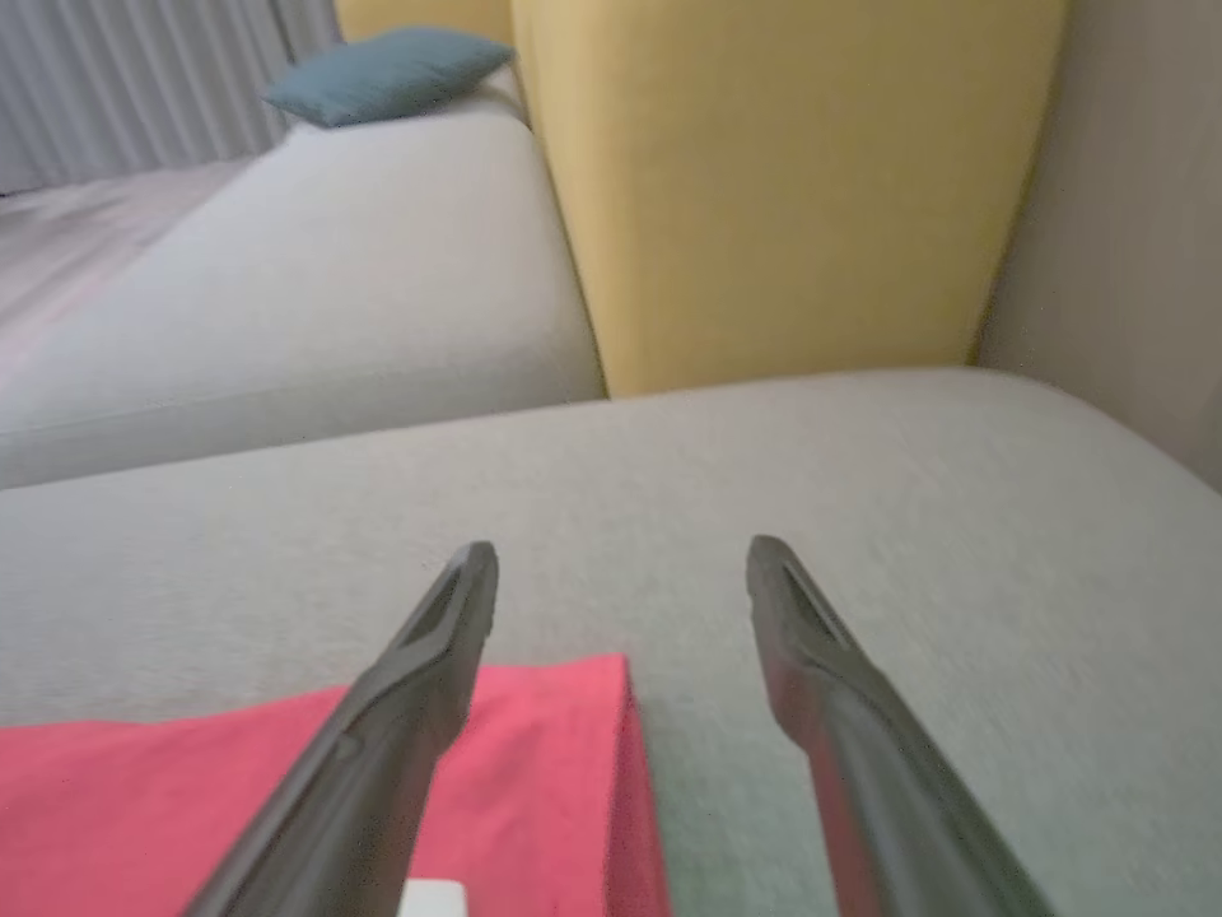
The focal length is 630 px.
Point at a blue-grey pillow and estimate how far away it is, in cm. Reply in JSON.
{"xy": [383, 78], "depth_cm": 132.3}
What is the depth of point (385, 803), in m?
0.067
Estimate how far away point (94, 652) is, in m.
0.248
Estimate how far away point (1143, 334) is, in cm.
38.8
